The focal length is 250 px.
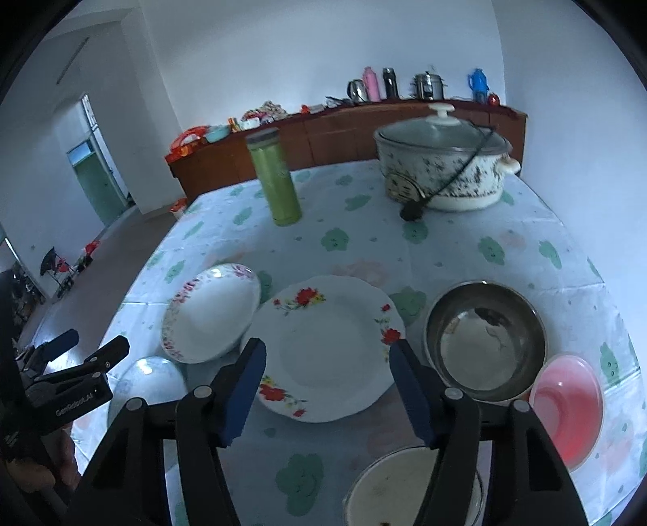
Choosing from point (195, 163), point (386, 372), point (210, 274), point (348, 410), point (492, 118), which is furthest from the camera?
point (195, 163)

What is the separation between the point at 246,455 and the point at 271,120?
2.468 m

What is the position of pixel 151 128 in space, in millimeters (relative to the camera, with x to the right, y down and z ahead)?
(-2239, -1930, 2161)

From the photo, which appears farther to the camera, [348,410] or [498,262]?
[498,262]

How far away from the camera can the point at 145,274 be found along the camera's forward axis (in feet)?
1.587

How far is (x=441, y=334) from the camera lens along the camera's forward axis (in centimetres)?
21.7

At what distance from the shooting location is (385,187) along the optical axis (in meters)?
0.506

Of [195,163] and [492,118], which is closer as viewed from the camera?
[492,118]

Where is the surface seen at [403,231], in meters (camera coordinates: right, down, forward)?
(0.127, -0.077, 0.387)

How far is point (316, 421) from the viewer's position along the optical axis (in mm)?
192

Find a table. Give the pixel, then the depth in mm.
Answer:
[465, 251], 330 mm

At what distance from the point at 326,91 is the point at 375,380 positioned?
2483 millimetres

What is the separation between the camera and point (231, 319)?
33.4cm

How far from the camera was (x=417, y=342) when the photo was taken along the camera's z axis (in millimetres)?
255

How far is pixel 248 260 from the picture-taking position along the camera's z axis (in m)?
0.418

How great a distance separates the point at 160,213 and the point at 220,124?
183.6 cm

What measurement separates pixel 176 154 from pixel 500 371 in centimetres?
288.0

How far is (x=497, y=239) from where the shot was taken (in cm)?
33.2
